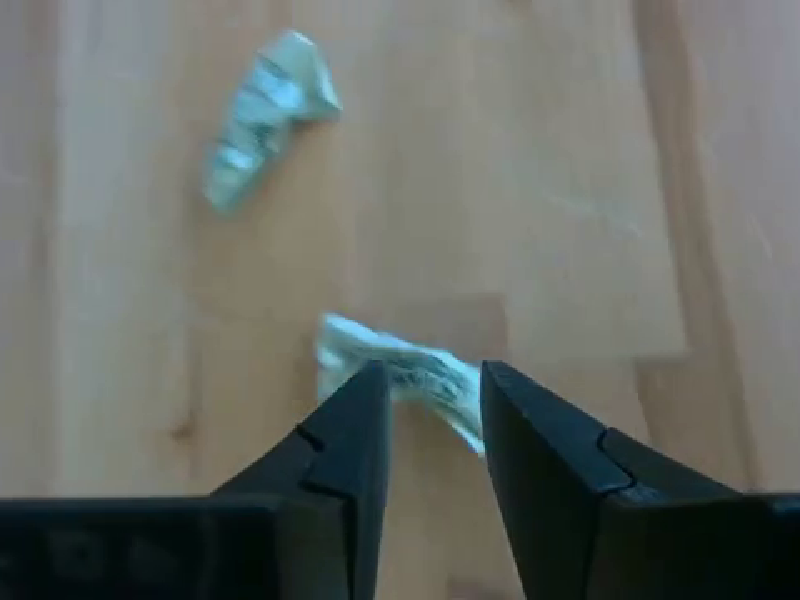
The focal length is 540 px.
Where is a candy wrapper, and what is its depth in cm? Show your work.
Location: (285, 97)
Opposite edges: (207, 167), (324, 60)
Span in the image = sqrt((324 - 207)^2 + (167 - 60)^2) = 159 px
Physical span ≈ 4.6 cm
Depth = focal length * physical span / span in the image = 540 * 4.6 / 159 = 15.6 cm
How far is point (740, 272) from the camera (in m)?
0.13
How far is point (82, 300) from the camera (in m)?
0.17
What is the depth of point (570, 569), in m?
0.07
